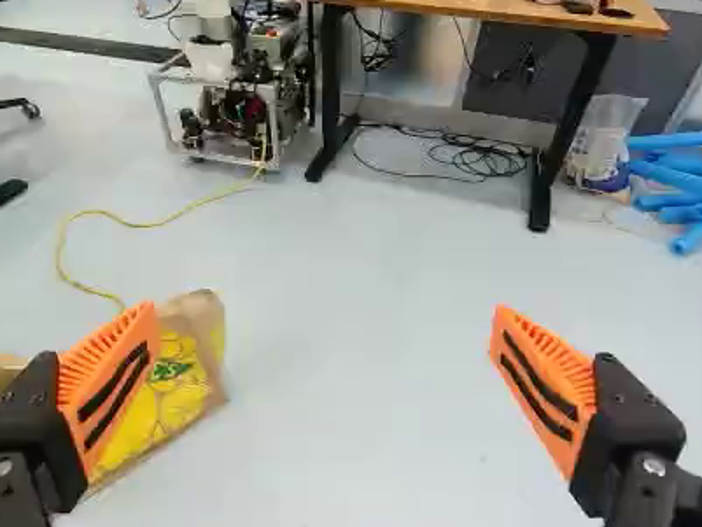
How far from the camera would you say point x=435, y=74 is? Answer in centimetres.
182.6 centimetres
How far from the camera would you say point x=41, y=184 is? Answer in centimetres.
160.2 centimetres
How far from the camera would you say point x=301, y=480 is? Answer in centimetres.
92.9 centimetres
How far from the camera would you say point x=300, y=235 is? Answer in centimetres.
145.8 centimetres
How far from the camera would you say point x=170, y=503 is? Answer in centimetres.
88.4 centimetres
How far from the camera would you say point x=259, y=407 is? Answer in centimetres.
103.4 centimetres
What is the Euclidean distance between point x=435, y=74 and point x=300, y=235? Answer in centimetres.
99.6 centimetres
